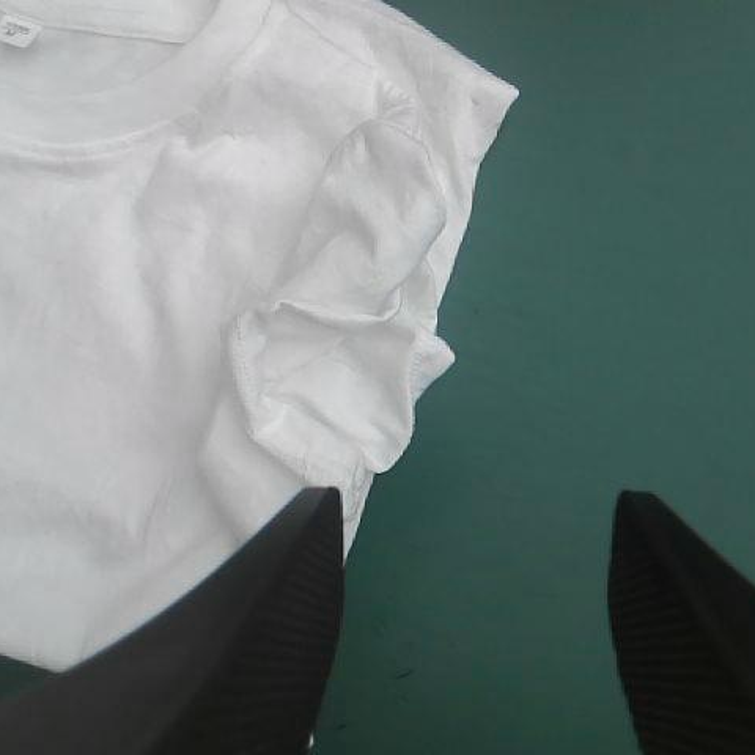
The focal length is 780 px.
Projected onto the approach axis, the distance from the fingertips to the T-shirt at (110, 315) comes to 19.1 cm.
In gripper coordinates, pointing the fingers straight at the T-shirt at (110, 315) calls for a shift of 14.5 cm to the left and 2.7 cm down.
